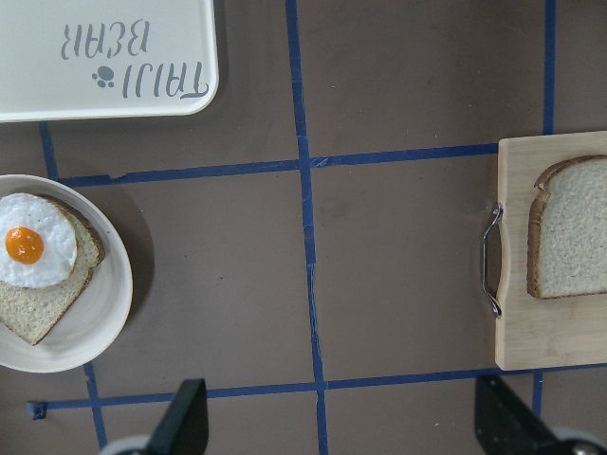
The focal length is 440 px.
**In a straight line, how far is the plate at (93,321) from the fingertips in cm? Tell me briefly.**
Around 37.4 cm to the plate at (93,321).

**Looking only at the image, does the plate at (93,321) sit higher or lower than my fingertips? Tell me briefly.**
In the image, the plate at (93,321) appears higher than the fingertips.

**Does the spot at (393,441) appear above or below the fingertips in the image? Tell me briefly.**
The spot at (393,441) appears below the fingertips in the image.

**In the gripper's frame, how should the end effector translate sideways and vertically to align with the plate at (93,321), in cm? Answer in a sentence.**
Go 23.1 cm to the left and 7.1 cm down.

